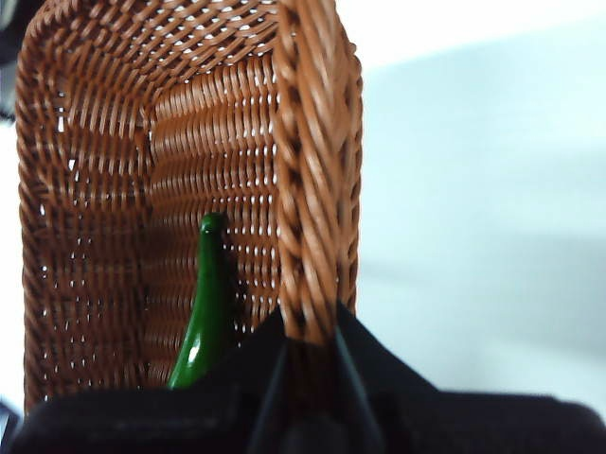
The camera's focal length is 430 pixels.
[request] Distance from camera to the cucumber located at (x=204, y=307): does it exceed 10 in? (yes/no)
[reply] No.
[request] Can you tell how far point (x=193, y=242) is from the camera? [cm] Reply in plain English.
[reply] The range from the camera to point (x=193, y=242) is 23.0 cm.
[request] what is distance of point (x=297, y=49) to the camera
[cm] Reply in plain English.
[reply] From the viewpoint of this photo, point (x=297, y=49) is 11.0 cm away.
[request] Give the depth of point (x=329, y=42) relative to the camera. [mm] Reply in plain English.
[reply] Along the camera's viewing axis, point (x=329, y=42) is 109 mm out.
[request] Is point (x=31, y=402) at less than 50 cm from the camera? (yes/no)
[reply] Yes.
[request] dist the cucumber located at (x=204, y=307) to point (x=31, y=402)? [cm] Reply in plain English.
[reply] The segment joining the cucumber located at (x=204, y=307) and point (x=31, y=402) has a length of 10.4 cm.
